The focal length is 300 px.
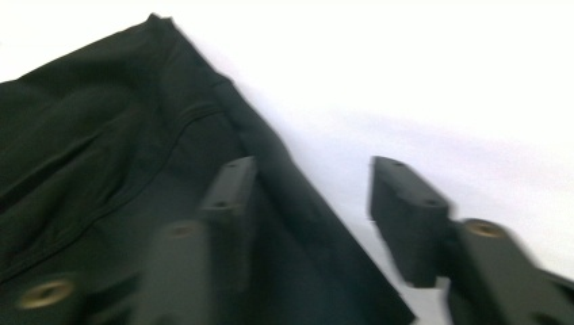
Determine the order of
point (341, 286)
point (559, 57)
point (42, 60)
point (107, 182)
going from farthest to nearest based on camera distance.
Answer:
point (42, 60), point (559, 57), point (107, 182), point (341, 286)

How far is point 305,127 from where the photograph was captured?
16.8cm

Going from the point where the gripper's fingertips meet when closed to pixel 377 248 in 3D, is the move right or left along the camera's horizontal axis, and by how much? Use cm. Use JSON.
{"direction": "right", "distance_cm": 2.8}

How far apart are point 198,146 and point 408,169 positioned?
0.107m

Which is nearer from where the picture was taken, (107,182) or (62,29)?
(107,182)

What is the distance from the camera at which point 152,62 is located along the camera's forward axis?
19.2cm

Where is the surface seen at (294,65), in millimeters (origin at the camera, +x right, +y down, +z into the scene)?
(5, -65, 197)

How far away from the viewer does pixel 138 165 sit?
153mm

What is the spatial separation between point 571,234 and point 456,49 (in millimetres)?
125

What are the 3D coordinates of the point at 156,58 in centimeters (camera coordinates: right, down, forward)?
(-8.6, -6.8, 19.4)

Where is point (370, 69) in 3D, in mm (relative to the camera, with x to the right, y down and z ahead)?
(54, -59, 188)

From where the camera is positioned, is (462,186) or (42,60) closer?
(462,186)

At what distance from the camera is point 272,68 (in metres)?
0.198

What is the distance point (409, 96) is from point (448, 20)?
83mm

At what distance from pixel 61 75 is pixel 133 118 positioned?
7.0 cm

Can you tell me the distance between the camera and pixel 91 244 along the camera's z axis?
121 millimetres

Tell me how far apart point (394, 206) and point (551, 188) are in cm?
11.0

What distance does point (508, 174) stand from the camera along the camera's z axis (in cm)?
14.1

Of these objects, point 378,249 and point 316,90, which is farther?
point 316,90

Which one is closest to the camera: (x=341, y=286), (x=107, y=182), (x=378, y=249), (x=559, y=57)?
(x=341, y=286)

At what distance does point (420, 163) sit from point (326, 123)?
0.176 ft

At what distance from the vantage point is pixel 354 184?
5.78 inches

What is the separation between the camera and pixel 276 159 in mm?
133

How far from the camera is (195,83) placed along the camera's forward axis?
0.583 ft

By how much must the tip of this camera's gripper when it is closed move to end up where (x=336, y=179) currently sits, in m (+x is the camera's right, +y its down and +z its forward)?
(0.016, 0.002, 0.037)

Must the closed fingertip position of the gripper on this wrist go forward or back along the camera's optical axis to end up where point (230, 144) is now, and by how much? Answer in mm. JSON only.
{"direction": "forward", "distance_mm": 41}

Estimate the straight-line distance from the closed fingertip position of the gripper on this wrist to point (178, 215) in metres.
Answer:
0.061
